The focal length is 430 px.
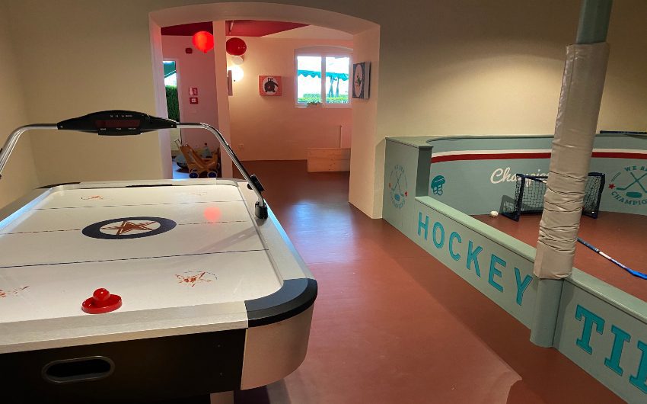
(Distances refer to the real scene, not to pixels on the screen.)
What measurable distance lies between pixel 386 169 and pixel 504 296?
243 cm

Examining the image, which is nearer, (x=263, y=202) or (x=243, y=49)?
(x=263, y=202)

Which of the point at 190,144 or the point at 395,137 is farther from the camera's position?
the point at 190,144

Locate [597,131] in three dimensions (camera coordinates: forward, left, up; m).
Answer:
(5.73, -3.68, 0.94)

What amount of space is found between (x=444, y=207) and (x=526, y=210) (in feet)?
7.25

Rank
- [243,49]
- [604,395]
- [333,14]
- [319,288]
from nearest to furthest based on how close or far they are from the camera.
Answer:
[604,395] < [319,288] < [333,14] < [243,49]

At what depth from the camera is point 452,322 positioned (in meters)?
2.88

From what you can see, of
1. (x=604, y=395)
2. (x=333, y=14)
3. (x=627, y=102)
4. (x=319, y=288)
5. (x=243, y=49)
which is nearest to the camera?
(x=604, y=395)

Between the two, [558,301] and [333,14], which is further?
[333,14]

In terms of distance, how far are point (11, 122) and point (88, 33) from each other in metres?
1.07

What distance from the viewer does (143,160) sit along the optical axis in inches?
174

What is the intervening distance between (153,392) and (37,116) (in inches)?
155

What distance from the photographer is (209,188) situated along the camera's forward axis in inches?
121

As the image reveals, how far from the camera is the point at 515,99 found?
17.7 feet

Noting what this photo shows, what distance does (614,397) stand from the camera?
217 cm

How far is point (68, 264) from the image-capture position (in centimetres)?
165

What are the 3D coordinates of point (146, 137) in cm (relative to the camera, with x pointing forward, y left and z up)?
(439, 182, 66)

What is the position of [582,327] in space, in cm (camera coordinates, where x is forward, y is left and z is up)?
(236, -143, -69)

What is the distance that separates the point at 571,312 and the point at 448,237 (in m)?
1.34

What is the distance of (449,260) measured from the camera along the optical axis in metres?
3.72

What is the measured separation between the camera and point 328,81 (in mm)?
10016

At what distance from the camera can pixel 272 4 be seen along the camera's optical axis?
176 inches

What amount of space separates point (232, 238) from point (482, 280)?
82.6 inches
